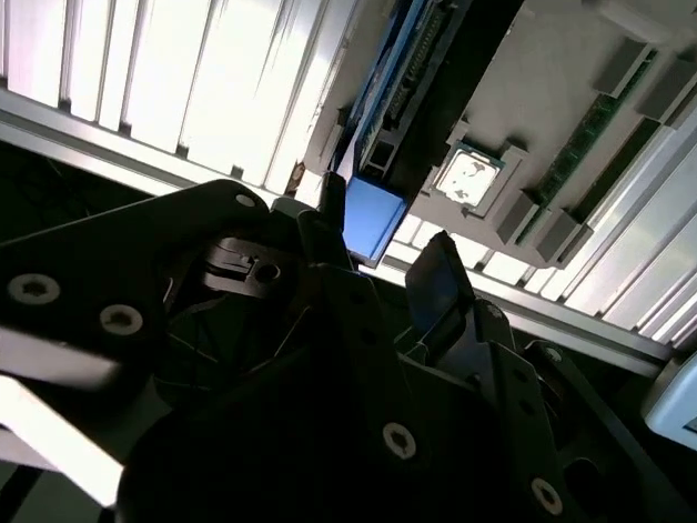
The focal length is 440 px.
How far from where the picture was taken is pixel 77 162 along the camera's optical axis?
1.002 ft

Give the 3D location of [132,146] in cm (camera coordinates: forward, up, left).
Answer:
(30.0, 7.9, 14.9)

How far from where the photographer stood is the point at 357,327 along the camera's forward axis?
0.083 m

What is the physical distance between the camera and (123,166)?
1.009 feet

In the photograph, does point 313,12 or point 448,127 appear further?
point 313,12

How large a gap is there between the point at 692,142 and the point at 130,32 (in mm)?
372

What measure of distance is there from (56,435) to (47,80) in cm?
30.0

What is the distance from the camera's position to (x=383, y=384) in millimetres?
73

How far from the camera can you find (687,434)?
1.289 ft

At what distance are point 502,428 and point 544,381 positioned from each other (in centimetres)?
3.8

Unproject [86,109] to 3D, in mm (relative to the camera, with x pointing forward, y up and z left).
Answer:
(288, 101, 174)

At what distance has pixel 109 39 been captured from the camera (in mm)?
267

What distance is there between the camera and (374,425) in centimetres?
6.4

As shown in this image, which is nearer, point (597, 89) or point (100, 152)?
point (597, 89)

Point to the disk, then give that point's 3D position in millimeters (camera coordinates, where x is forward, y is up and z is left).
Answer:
(373,214), at (152, 16, -9)

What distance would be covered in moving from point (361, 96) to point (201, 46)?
4.13 inches

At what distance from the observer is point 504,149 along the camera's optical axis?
0.933 ft

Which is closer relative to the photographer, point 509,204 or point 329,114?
point 329,114
